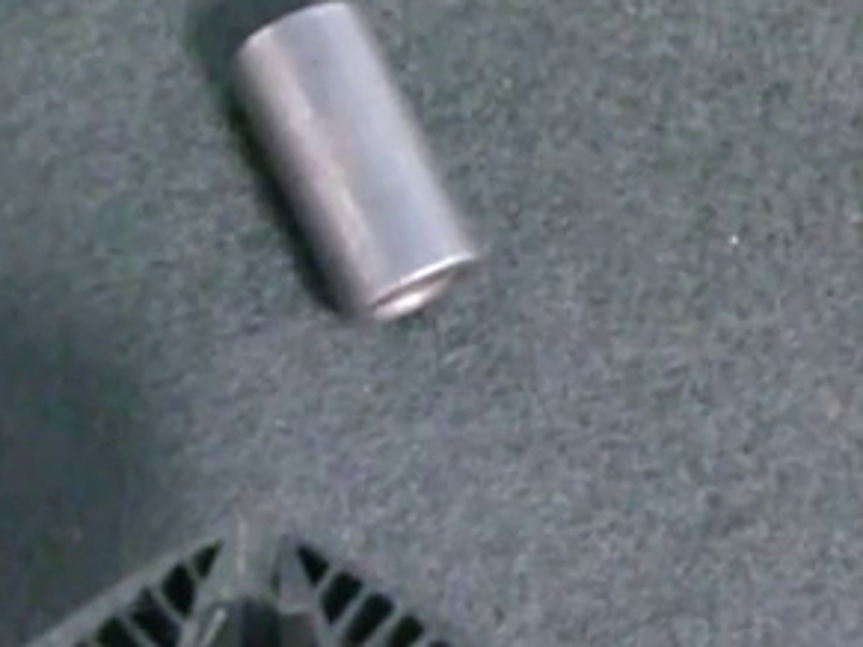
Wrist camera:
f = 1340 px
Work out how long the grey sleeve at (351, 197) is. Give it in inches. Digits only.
1.4
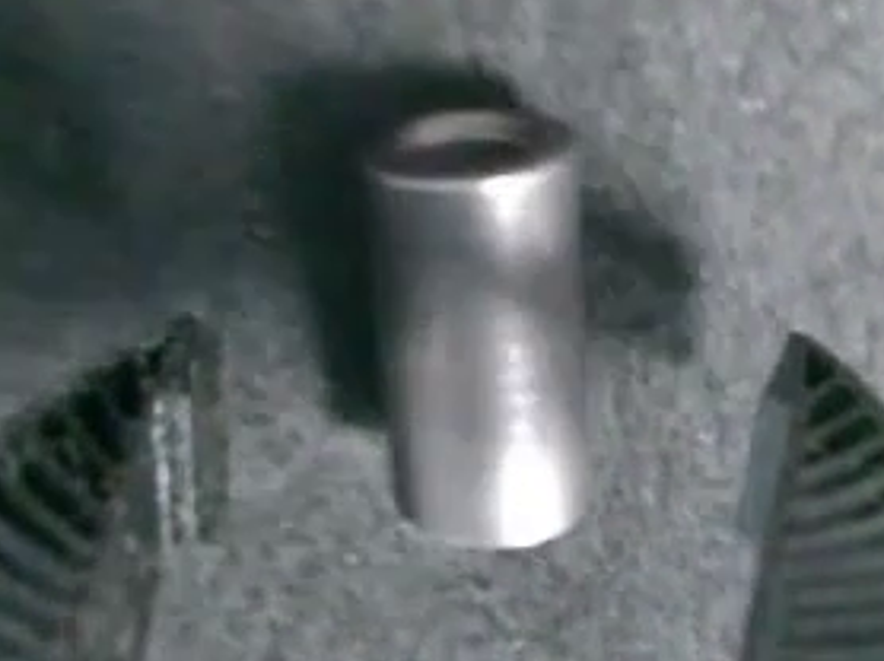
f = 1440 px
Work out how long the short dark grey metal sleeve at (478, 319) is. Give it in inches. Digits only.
1.6
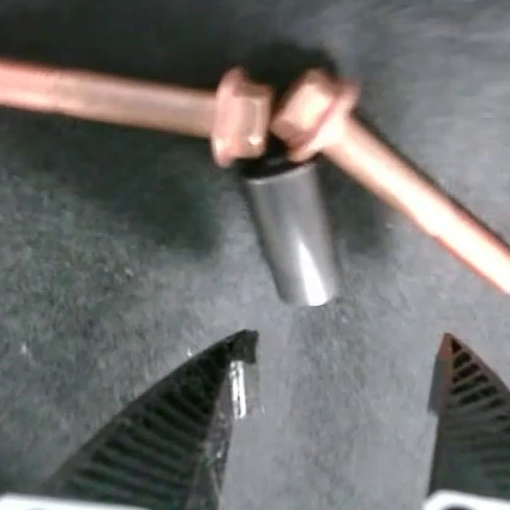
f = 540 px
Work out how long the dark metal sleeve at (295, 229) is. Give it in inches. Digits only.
1.5
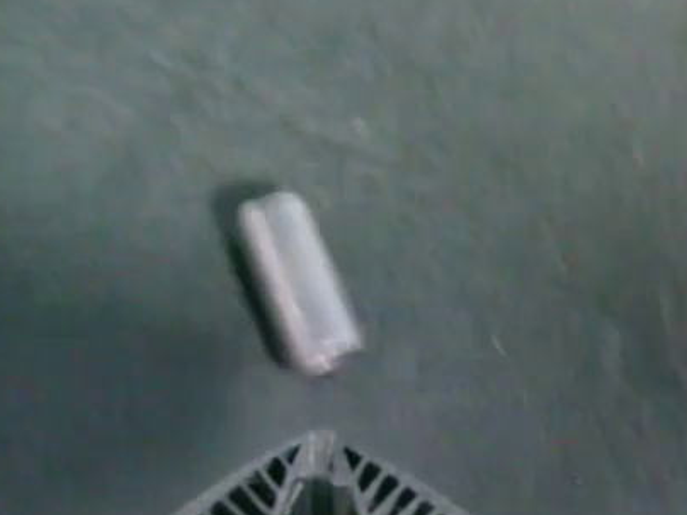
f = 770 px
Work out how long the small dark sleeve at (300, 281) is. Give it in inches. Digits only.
1.5
